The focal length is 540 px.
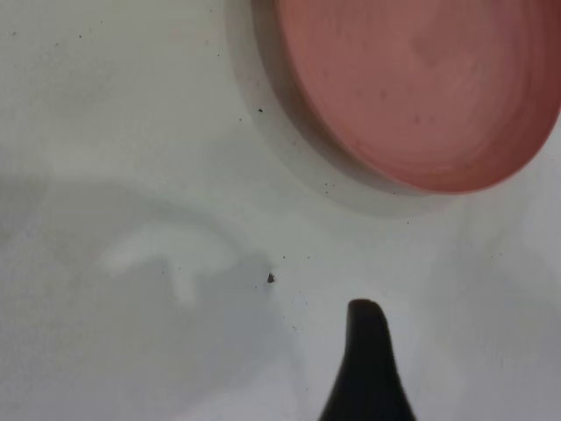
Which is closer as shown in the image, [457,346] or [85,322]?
[85,322]

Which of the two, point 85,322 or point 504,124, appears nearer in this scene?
point 85,322

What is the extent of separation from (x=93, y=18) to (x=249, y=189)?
0.332 ft

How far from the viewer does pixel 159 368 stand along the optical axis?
0.242 meters

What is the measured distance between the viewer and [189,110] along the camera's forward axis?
25.0 centimetres

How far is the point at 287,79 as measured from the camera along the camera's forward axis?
273 millimetres

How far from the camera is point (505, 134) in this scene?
311mm

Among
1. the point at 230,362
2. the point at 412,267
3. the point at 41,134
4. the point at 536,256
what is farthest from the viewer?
the point at 536,256

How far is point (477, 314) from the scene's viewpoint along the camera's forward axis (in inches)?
13.09

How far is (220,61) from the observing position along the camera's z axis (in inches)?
10.12

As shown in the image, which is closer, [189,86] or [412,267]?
[189,86]

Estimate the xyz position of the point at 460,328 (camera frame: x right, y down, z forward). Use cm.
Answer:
(10.5, 6.7, 32.6)

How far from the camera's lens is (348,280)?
28.9 centimetres

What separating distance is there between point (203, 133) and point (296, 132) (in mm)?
50

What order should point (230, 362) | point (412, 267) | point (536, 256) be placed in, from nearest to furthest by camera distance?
point (230, 362) → point (412, 267) → point (536, 256)

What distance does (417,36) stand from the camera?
0.300 metres

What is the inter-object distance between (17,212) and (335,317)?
160 mm

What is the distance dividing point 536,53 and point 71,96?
0.260 m

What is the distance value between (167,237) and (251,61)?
0.312 feet

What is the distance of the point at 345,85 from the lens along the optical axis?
0.908 feet

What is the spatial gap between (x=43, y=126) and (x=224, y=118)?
0.260 feet

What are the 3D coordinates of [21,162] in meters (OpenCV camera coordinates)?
(-0.107, -0.022, 0.219)

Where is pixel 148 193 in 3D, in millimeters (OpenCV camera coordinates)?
(-62, -11, 241)
